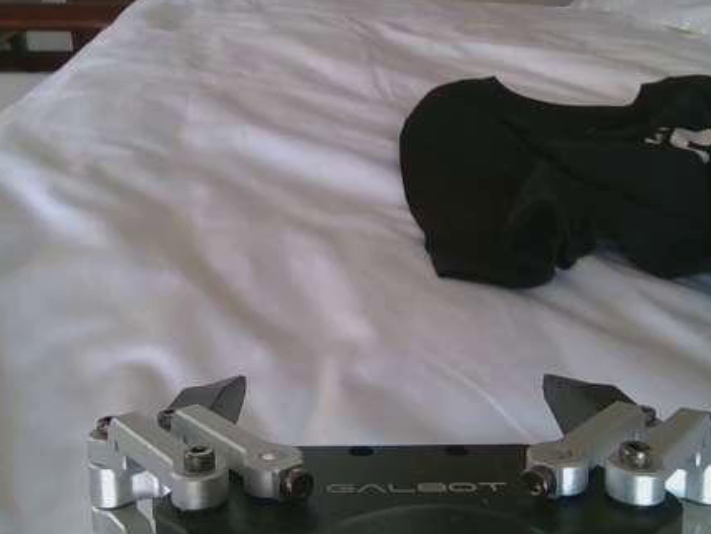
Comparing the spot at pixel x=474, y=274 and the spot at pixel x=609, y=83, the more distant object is the spot at pixel x=609, y=83.
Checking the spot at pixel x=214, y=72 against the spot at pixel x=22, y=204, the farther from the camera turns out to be the spot at pixel x=214, y=72.
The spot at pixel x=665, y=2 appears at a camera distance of 1354mm.
